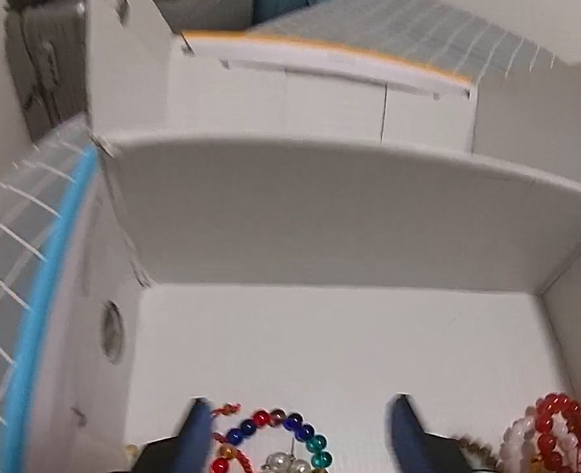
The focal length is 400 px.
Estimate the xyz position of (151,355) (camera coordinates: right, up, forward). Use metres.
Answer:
(-0.086, -0.070, 0.226)

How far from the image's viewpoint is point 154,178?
189 millimetres

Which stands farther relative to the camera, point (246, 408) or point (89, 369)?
point (246, 408)

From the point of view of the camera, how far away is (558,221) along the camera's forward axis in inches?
9.01

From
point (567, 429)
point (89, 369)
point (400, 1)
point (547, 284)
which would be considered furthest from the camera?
point (400, 1)

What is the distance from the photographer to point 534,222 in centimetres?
23.0

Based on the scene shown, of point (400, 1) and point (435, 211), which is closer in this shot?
point (435, 211)

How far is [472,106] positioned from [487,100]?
0.074ft

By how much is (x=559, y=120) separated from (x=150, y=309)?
1.195ft

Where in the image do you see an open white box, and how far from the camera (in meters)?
(355, 211), 0.221 meters

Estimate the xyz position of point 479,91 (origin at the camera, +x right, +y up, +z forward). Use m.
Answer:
(0.220, 0.183, 0.417)

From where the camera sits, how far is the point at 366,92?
0.40 meters

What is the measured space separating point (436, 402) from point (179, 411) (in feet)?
0.52

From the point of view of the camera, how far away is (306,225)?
0.23 m

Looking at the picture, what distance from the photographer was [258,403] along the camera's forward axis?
0.21 meters

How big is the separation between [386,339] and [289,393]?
7.7cm

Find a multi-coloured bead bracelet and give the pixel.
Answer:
[319, 442]

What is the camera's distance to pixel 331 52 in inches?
15.26

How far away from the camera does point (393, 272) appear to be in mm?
266
